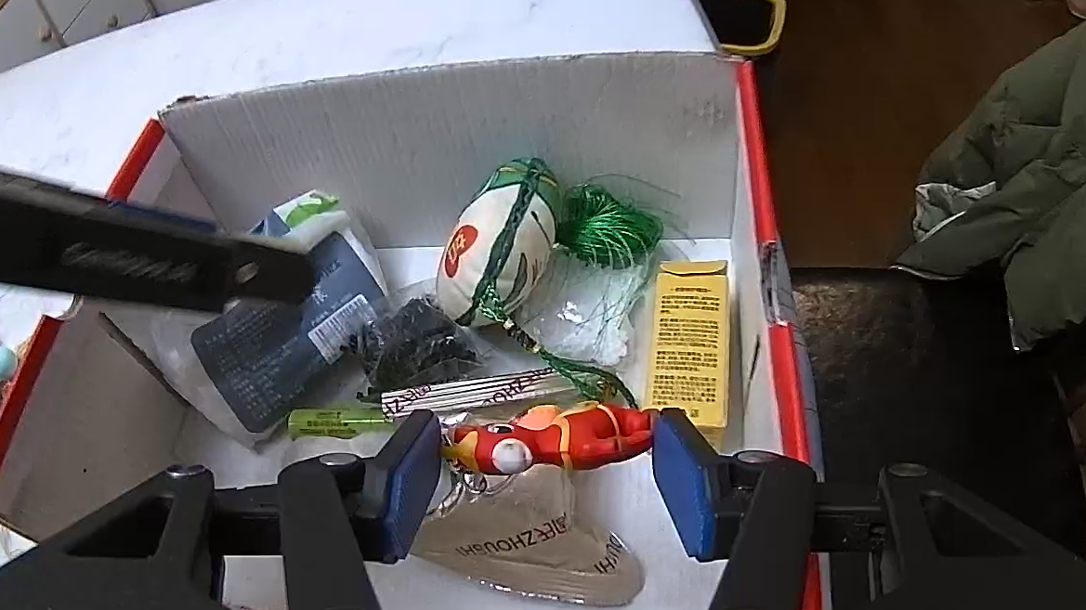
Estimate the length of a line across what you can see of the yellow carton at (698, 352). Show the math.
True size: about 3.0 cm
Endpoints: (650, 351), (729, 353)
Size in the image = sqrt((729 - 650)^2 + (353 - 351)^2) = 79 px
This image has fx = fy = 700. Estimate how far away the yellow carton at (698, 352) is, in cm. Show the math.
Distance from the camera = focal length * true size / size in the image = 700 * 3.0 / 79 = 26.6 cm
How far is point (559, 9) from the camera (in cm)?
48.4
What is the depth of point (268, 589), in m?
0.249
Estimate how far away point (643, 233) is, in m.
0.308
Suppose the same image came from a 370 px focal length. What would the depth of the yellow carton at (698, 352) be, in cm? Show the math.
Distance from the camera = focal length * true size / size in the image = 370 * 3.0 / 79 = 14.1 cm
